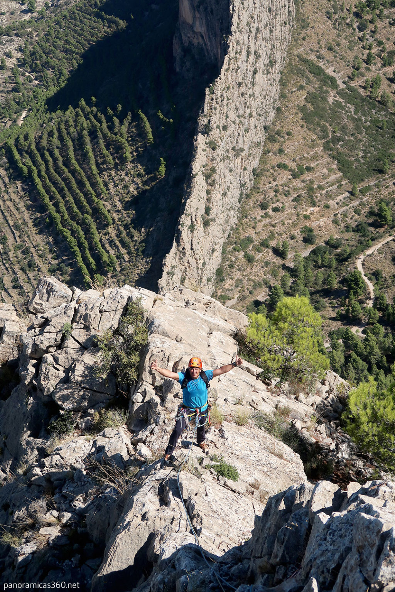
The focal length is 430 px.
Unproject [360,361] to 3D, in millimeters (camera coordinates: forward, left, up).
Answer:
(53094, -20347, -8192)

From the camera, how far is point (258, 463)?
392 inches

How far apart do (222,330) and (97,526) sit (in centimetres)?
929

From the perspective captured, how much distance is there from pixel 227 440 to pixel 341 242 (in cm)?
7131

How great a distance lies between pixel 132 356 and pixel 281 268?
63.5 metres

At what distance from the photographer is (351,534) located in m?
4.69

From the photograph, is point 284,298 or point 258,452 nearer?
point 258,452

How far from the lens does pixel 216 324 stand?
16625mm

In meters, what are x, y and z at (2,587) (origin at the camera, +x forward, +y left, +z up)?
(8.52, 3.90, -5.82)

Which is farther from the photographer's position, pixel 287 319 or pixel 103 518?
pixel 287 319

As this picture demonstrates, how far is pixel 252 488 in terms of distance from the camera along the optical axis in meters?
9.05

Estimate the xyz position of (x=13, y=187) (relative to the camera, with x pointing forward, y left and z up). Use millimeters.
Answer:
(78938, 34037, 20179)

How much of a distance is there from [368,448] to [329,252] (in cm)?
6404

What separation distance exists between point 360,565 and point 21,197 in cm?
8307

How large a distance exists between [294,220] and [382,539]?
77211 millimetres

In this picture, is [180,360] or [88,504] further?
[180,360]

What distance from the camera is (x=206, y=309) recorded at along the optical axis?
18672 millimetres

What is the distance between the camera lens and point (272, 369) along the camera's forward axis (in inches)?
648

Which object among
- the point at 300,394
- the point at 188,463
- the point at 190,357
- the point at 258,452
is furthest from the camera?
the point at 300,394

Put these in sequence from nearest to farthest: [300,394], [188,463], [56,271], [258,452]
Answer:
[188,463], [258,452], [300,394], [56,271]

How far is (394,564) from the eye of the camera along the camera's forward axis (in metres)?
3.87

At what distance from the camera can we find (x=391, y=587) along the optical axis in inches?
149

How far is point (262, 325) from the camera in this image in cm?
1819
